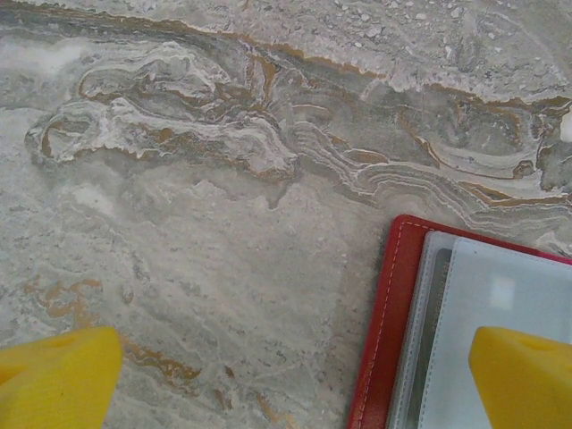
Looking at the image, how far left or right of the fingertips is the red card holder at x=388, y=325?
Should be 35 millimetres right.
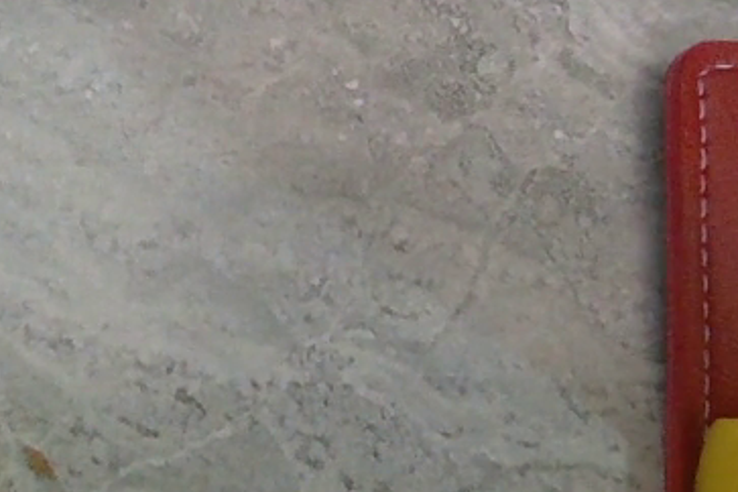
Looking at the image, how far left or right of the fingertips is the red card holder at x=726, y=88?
Should be 52 millimetres right.
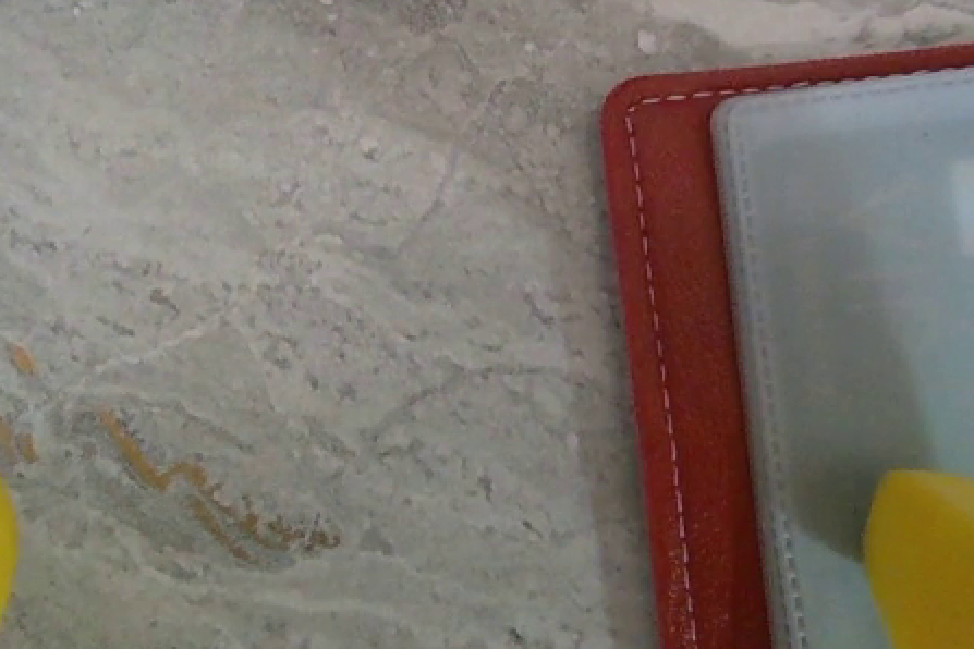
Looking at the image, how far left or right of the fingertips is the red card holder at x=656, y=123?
Should be 27 millimetres right.
